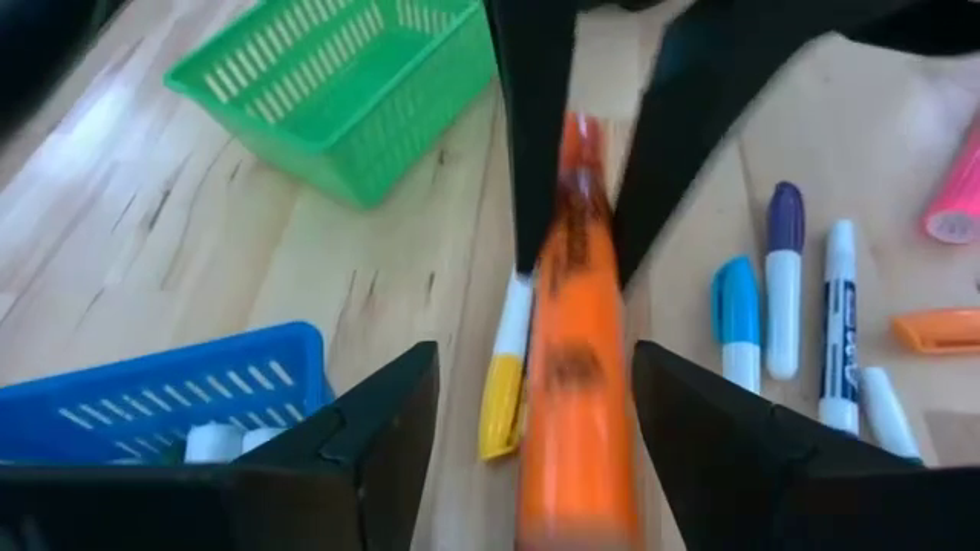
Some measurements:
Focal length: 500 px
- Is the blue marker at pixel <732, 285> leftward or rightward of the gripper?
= right
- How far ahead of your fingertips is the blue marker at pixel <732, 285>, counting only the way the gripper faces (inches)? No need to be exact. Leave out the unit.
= 3
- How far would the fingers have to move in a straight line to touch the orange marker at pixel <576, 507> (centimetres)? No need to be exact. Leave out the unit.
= 4
